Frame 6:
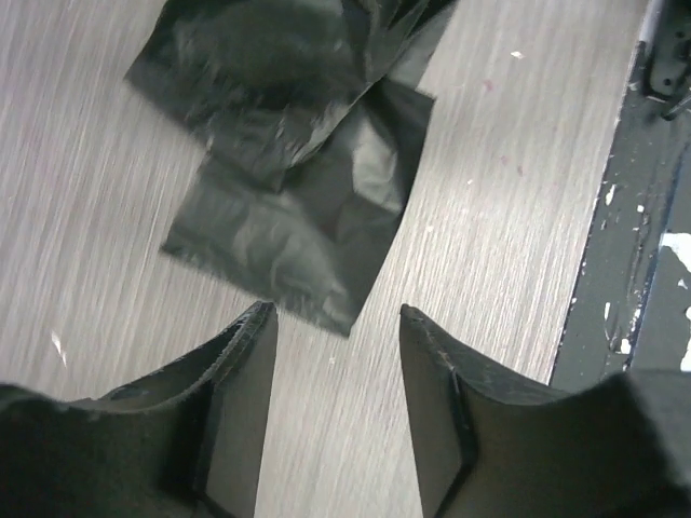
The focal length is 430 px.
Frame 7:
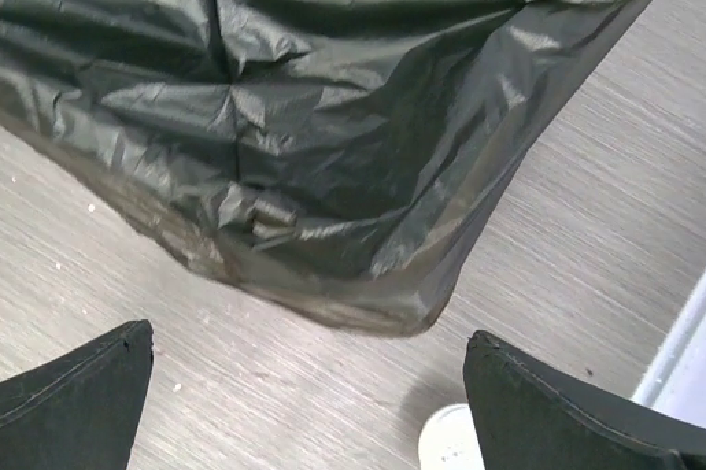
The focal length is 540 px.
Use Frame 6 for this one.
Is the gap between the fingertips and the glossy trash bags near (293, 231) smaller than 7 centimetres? Nope.
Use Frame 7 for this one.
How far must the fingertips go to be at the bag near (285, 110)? 8.2 centimetres.
